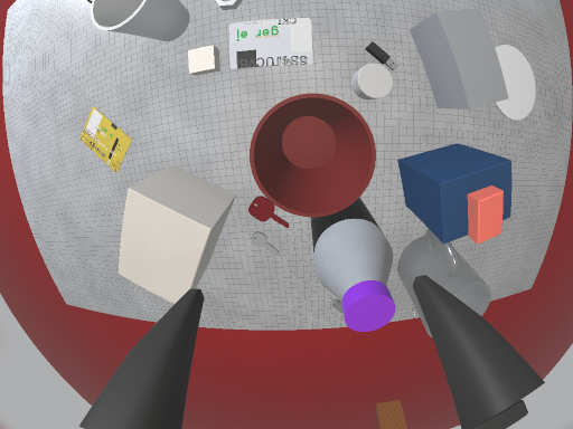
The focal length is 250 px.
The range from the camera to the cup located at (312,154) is twenty-six centimetres.
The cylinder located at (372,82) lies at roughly twenty centimetres from the camera.
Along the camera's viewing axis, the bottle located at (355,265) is fifteen centimetres out.
